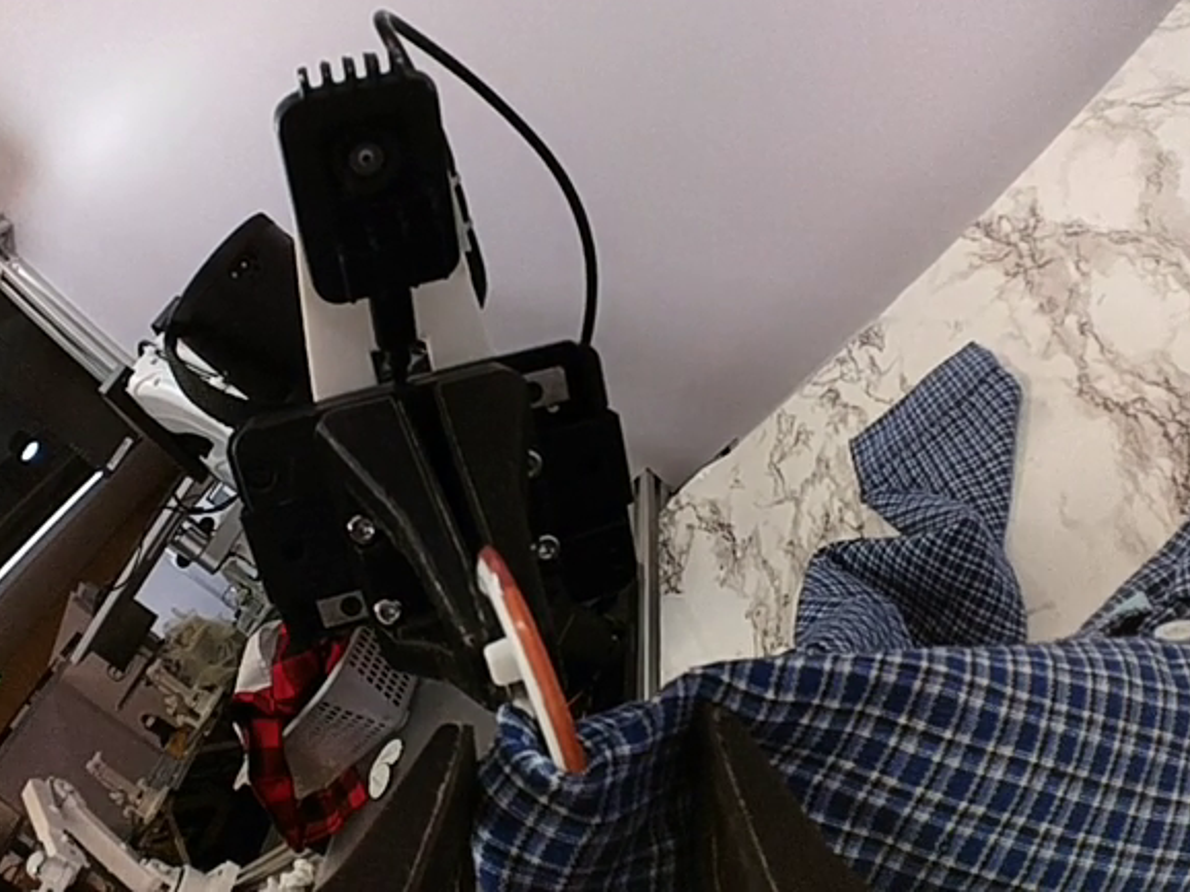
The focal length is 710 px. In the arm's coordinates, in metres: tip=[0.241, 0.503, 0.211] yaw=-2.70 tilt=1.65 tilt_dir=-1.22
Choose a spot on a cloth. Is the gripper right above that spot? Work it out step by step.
Cloth: at (960, 757)
Where the gripper would land: (577, 753)
Offset right in the picture ≈ 0.038 m
Offset up in the picture ≈ -0.005 m
Picture right, in the arm's axes = (cos(yaw), sin(yaw)) = (cos(-2.70), sin(-2.70)) = (-0.904, -0.427)
Picture up, in the arm's axes = (-sin(yaw), cos(yaw)) = (0.427, -0.904)
Move = offset right × picture right + offset up × picture up = 0.038 × (-0.904, -0.427) + (-0.005) × (0.427, -0.904) = (-0.036, -0.012) m
Goal = tip + move = (0.241, 0.503) + (-0.036, -0.012) = (0.205, 0.491) m
Distance to move = √((-0.036)² + (-0.012)²) = 0.038 m
Lined up (within 0.02 m)? 0.038 ≥ 0.02, so no
